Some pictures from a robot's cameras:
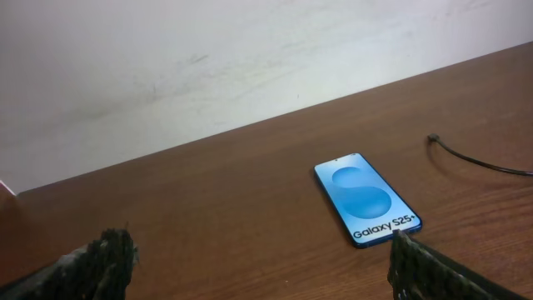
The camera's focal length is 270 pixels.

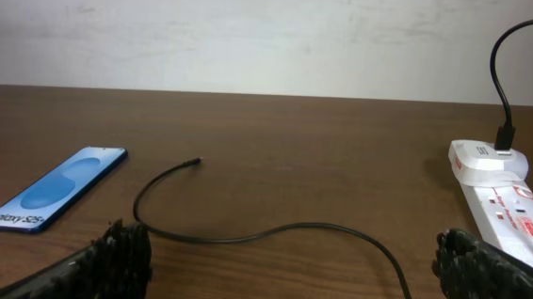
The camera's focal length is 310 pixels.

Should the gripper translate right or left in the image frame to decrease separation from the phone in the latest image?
Left.

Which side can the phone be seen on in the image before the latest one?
Right.

